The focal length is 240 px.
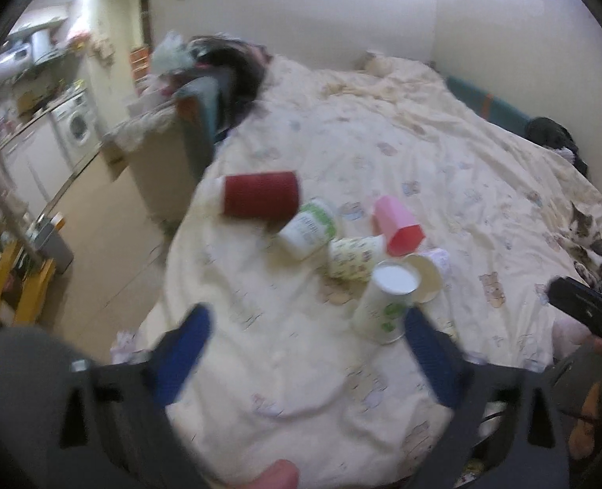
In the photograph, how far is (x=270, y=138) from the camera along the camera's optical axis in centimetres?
55.2

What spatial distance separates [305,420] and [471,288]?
32.0 centimetres

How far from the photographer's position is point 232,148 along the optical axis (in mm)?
511

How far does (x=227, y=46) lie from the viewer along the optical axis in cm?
85.9

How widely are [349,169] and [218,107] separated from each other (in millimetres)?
419

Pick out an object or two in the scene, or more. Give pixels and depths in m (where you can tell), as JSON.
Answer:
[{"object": "cat", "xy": [584, 235]}, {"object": "red ribbed cup", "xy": [259, 199], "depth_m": 0.352}, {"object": "pink cup", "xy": [397, 225], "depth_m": 0.343}, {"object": "yellow cartoon cup", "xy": [354, 256], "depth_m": 0.307}, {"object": "white-green cup", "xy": [310, 229], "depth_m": 0.337}]

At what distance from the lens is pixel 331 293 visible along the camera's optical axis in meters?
0.321

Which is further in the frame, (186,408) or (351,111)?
(351,111)

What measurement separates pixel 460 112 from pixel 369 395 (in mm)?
1200

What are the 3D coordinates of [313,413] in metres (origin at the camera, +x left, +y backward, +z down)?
(-0.012, -0.196, 0.165)

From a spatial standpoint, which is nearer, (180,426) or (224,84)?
(180,426)

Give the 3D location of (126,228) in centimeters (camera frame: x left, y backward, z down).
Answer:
(96.4, -108.8, -8.3)

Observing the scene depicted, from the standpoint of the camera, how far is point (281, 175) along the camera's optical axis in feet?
1.206

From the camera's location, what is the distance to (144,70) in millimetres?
2121

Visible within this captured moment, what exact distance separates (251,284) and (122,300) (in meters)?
0.880

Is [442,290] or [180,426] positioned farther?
[442,290]

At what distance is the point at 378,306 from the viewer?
0.240m

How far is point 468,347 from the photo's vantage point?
0.826 ft
